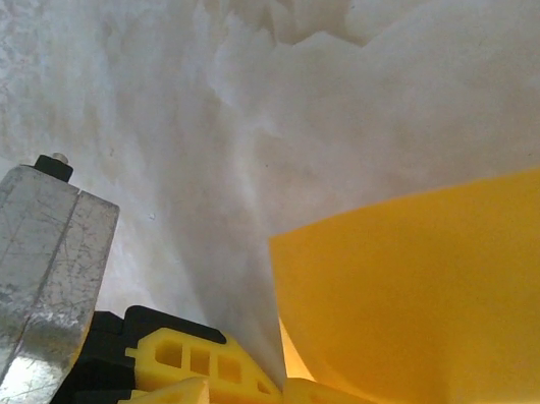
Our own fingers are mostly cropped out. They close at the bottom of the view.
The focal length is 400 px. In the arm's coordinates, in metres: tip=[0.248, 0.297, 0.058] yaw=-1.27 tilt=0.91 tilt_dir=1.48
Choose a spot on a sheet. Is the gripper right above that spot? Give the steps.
Sheet: pixel (428, 302)
Going straight down, the gripper lands at: (361, 346)
Gap right in the image ≈ 0.019 m
Gap up in the image ≈ 0.018 m
Image right, in the arm's axes = (cos(yaw), sin(yaw)) = (cos(-1.27), sin(-1.27)) = (0.296, -0.955)
Image up, in the arm's axes = (-sin(yaw), cos(yaw)) = (0.955, 0.296)
Move = gap right × image right + gap up × image up = 0.019 × (0.296, -0.955) + 0.018 × (0.955, 0.296) = (0.023, -0.013) m
Target = tip + move = (0.248, 0.297) + (0.023, -0.013) = (0.271, 0.284) m
Distance to move = √(0.023² + (-0.013)²) = 0.026 m
Lined up (within 0.02 m)? 0.026 ≥ 0.02, so no
